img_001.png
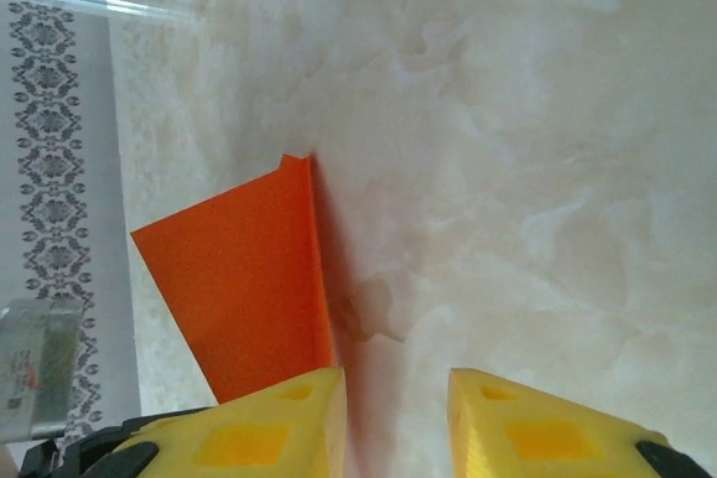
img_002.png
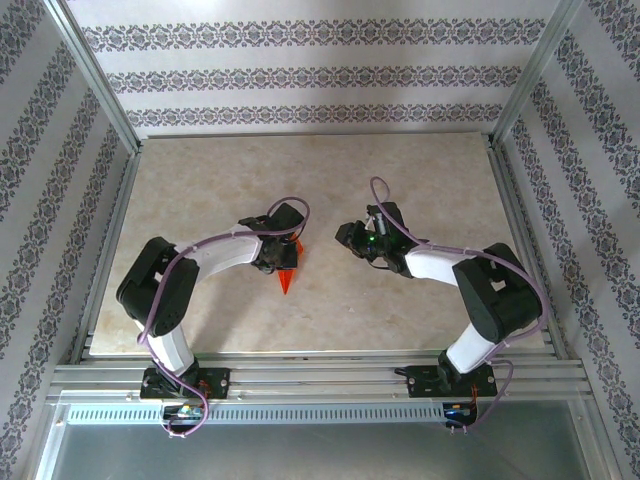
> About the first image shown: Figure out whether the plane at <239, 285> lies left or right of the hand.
left
